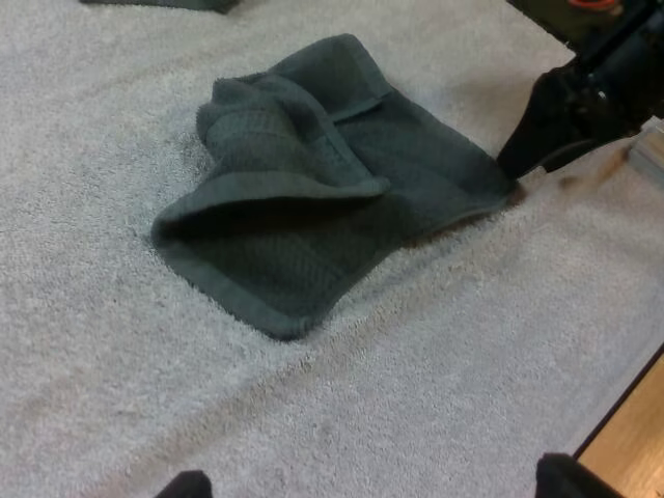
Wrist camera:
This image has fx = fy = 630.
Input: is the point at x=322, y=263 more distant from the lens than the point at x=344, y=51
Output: No
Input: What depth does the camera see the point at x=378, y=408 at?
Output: ~0.356 m
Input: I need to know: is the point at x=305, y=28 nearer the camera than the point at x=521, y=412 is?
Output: No
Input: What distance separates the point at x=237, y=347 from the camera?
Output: ~0.355 m
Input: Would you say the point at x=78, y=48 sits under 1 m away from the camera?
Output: Yes
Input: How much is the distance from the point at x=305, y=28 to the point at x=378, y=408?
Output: ~0.336 m
